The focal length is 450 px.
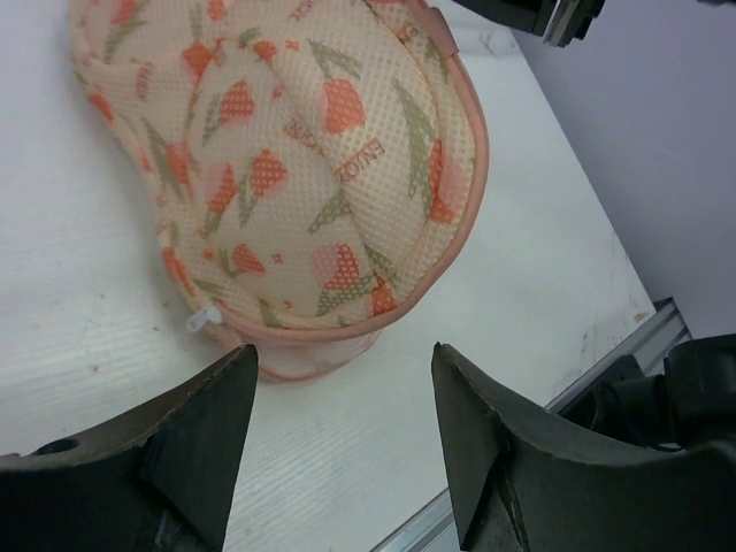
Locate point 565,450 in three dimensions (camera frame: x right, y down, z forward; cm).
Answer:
(3.0, 2.6, 6.9)

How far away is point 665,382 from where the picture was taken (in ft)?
1.309

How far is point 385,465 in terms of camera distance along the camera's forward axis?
308 millimetres

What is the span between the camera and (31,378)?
8.44 inches

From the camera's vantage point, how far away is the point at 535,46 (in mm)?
724

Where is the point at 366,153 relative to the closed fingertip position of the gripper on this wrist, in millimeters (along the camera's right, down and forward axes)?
(7, -73, 33)

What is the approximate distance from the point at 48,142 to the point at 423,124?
21.5cm

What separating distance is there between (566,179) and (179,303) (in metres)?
0.529

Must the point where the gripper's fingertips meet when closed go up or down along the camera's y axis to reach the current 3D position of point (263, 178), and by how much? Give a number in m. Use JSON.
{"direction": "up", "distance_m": 0.067}

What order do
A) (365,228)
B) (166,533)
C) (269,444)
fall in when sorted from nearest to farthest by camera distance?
(166,533) < (365,228) < (269,444)

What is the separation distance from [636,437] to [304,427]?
31.4 centimetres

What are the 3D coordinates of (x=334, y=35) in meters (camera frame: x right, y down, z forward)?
(-0.014, -0.098, 0.186)

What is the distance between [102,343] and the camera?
235 mm

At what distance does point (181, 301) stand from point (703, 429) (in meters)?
0.397

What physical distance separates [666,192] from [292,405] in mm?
616

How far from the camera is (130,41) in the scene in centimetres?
23.5

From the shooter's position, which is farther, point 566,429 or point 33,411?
point 33,411

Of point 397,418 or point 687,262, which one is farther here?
point 687,262

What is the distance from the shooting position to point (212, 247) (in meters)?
0.227

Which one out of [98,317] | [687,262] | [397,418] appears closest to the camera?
[98,317]

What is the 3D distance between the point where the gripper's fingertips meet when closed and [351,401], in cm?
17.3

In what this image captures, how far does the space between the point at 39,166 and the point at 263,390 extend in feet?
0.578

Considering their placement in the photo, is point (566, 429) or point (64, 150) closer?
point (566, 429)

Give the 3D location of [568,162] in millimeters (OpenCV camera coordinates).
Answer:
(279, -160, 635)

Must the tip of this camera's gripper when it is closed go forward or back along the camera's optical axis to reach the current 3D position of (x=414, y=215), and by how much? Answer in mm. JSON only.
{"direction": "forward", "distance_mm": 41}

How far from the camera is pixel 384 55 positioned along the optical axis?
0.183 metres

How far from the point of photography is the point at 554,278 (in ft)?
1.663
